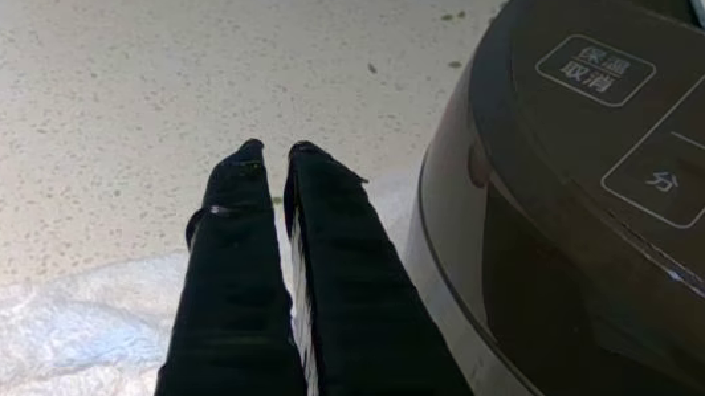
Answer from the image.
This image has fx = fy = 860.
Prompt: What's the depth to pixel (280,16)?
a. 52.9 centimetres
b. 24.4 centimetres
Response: a

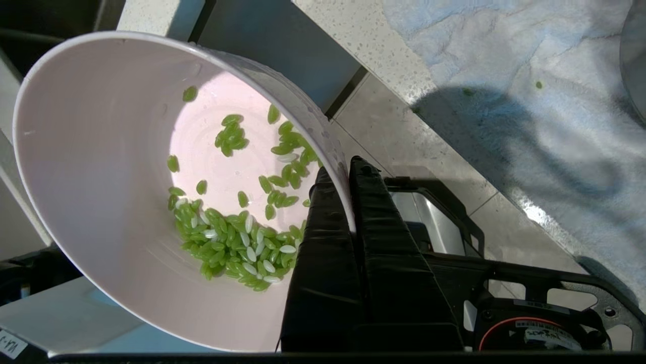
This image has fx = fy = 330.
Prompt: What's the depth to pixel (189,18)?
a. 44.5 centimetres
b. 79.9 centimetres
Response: a

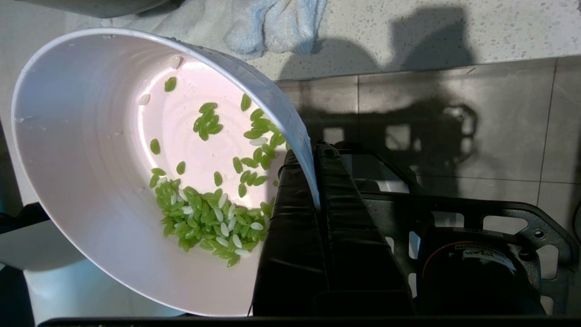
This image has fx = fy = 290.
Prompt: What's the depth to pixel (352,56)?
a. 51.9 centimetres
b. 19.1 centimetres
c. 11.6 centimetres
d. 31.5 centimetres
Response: d

